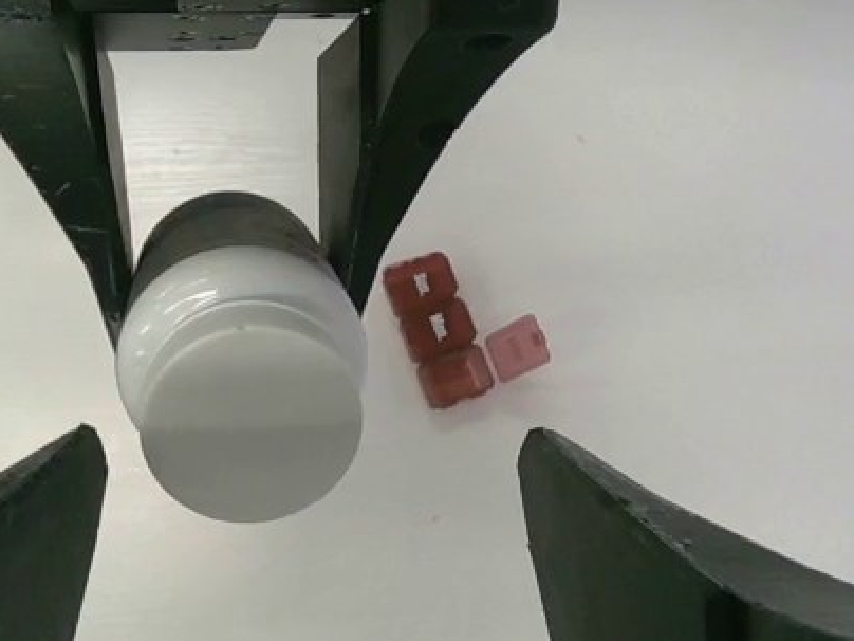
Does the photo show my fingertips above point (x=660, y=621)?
yes
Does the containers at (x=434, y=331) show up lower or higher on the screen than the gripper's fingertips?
higher
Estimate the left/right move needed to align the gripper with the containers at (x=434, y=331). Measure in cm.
right by 6.1
